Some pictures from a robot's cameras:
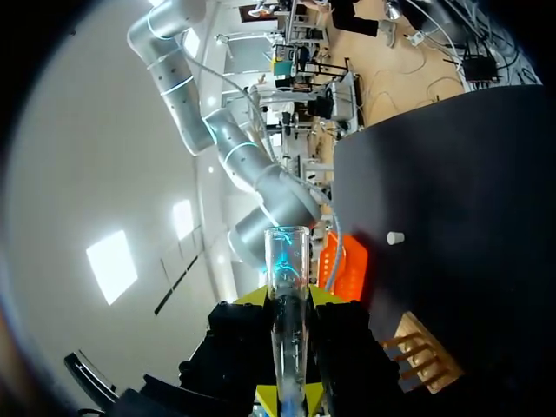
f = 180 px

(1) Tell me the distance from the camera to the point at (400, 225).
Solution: 28.4 centimeters
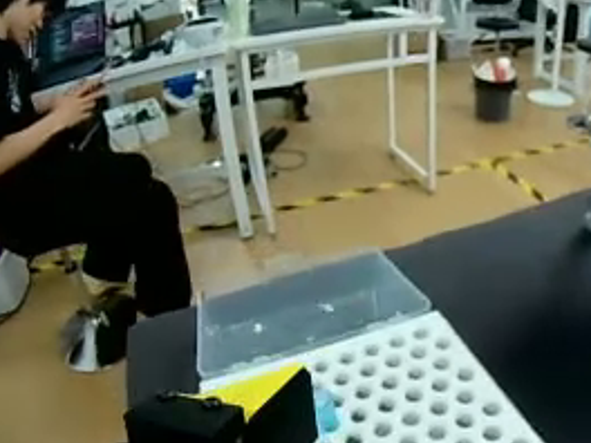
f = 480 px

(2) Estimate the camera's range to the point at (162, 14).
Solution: 363.9 centimeters
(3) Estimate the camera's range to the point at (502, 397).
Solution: 18.2 centimeters
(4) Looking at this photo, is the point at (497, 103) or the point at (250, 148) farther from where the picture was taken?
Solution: the point at (497, 103)
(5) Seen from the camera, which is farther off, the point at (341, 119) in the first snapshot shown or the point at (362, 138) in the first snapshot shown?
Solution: the point at (341, 119) in the first snapshot shown
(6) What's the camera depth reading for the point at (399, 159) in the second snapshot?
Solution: 230.1 centimeters
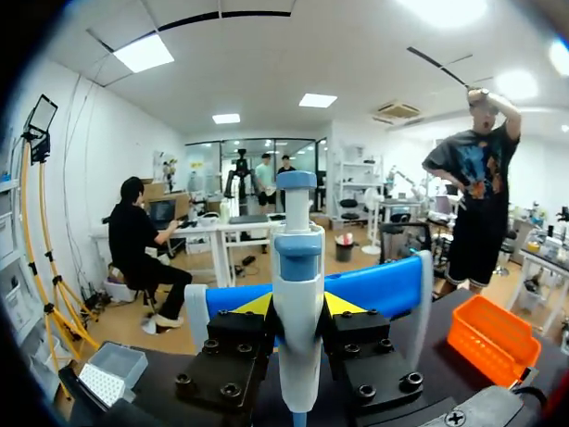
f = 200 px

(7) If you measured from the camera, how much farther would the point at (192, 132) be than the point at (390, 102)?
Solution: 213.1 centimeters
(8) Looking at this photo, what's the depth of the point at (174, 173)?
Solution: 443.4 centimeters
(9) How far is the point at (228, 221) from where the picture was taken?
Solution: 173.8 centimeters
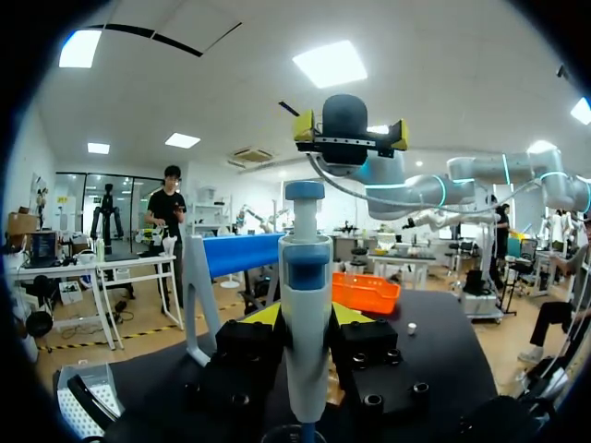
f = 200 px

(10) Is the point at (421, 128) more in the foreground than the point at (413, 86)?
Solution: no
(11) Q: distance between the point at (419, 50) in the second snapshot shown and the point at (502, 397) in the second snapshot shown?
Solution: 431.0 centimeters
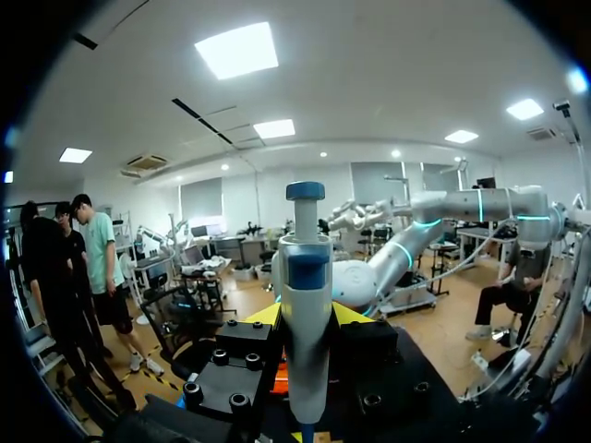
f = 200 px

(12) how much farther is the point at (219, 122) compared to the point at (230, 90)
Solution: 66.0 centimeters
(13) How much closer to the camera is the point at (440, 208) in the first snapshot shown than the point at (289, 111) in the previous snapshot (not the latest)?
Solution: 225.1 centimeters
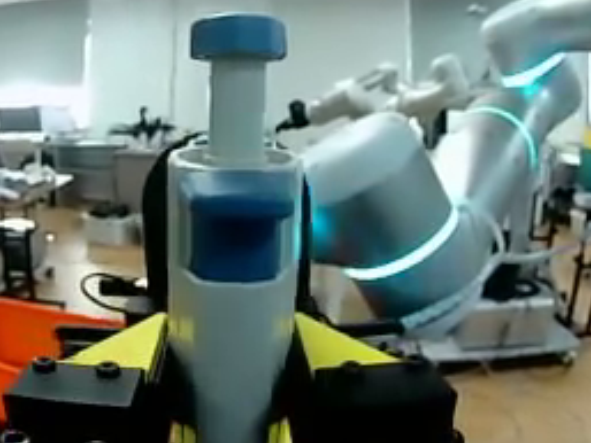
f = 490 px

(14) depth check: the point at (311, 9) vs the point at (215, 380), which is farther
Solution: the point at (311, 9)
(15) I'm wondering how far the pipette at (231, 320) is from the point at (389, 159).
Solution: 27.1 centimeters
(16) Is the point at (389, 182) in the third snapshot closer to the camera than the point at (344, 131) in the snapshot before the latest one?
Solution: yes
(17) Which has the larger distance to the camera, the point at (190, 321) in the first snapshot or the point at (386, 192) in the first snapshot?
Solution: the point at (190, 321) in the first snapshot
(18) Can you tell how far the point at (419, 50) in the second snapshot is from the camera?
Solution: 404.3 centimeters
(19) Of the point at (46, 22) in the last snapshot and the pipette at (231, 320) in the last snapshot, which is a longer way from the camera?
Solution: the point at (46, 22) in the last snapshot
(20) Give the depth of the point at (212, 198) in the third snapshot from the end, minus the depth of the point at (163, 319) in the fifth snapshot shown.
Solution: 358.6 centimeters
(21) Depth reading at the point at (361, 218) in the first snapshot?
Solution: 44.5 centimeters
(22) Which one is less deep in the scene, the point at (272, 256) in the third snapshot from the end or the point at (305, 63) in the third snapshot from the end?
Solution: the point at (272, 256) in the third snapshot from the end
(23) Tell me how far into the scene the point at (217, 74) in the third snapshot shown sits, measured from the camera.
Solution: 213.8 centimeters
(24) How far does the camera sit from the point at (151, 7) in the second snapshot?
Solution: 366.5 centimeters
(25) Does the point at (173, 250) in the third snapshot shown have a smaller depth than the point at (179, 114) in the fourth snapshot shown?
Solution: no
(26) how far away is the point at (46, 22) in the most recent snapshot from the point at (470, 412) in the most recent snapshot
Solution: 569.5 centimeters
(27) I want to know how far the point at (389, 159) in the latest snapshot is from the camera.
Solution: 33.8 centimeters
